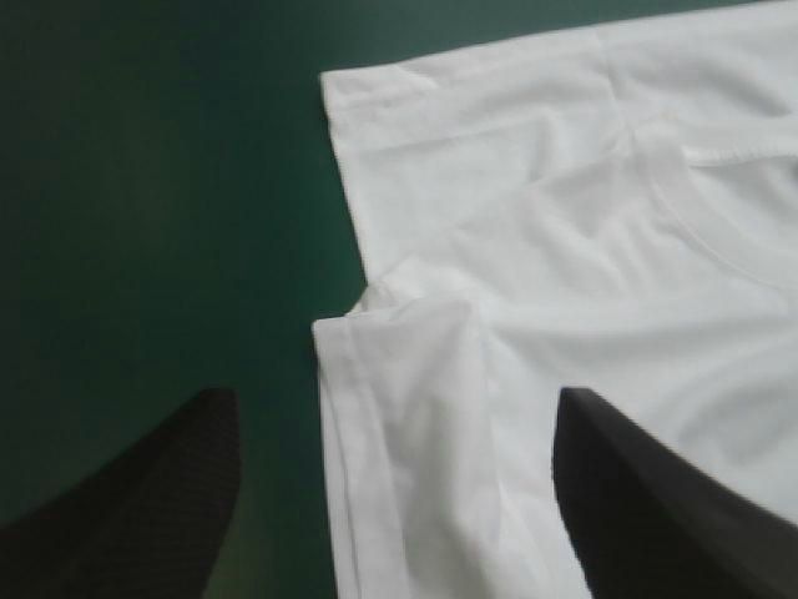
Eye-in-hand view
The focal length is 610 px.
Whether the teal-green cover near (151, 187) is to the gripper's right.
no
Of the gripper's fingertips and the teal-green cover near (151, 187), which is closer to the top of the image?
the teal-green cover near (151, 187)
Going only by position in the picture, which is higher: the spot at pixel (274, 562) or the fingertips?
the fingertips
